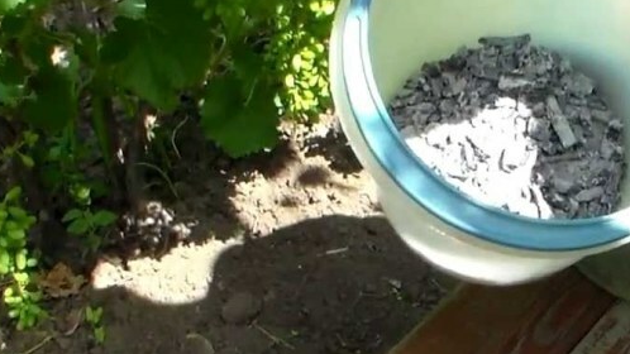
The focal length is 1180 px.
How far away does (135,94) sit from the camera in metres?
2.16

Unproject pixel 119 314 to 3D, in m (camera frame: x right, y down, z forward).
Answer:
(-0.39, 0.27, 2.34)

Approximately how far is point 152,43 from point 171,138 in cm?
56

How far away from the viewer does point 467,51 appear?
5.23ft

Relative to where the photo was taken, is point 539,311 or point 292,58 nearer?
point 539,311

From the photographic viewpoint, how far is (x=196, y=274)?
95.3 inches

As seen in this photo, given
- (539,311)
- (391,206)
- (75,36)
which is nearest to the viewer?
(391,206)

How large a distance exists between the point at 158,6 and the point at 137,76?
0.12m

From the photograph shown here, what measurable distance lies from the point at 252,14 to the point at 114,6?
439 millimetres

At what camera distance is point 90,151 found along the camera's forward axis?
8.37 ft

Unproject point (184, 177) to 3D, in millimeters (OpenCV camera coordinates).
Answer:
(-287, 2, 2607)

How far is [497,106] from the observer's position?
4.99ft

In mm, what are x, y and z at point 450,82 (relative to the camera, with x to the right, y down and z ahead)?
(179, -124, 1546)

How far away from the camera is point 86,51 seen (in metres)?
2.10

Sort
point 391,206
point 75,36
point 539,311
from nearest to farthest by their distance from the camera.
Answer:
point 391,206 → point 539,311 → point 75,36

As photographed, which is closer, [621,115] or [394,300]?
[621,115]

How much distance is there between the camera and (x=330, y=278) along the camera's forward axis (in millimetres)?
2426

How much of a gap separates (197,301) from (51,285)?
296 mm

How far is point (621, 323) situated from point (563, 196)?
1.22ft

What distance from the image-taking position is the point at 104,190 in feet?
8.11

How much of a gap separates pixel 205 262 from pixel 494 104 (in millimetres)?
1067

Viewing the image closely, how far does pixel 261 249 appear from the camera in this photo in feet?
8.12
